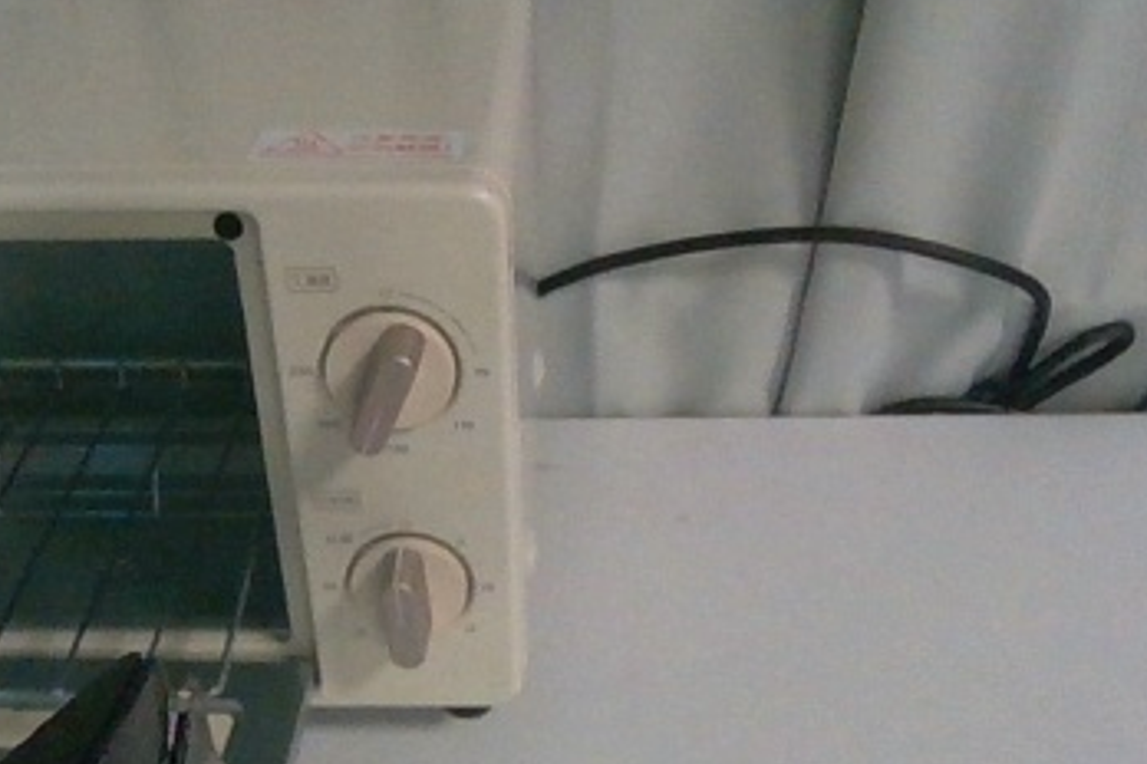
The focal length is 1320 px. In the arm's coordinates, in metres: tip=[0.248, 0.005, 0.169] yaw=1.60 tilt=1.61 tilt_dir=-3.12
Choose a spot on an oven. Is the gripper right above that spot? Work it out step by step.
Oven: at (374, 222)
Spot straight below the gripper: below the picture
Error right in the picture ≈ -0.049 m
Error up in the picture ≈ 0.229 m
Picture right, in the arm's axes = (cos(yaw), sin(yaw)) = (cos(1.60), sin(1.60)) = (-0.029, 1.000)
Picture up, in the arm's axes = (-sin(yaw), cos(yaw)) = (-1.000, -0.029)
Move = error right × picture right + error up × picture up = -0.049 × (-0.029, 1.000) + 0.229 × (-1.000, -0.029) = (-0.228, -0.056) m
Target = tip + move = (0.248, 0.005) + (-0.228, -0.056) = (0.020, -0.051) m
Distance to move = √((-0.228)² + (-0.056)²) = 0.235 m
Lined up (within 0.02 m)? 0.235 ≥ 0.02, so no
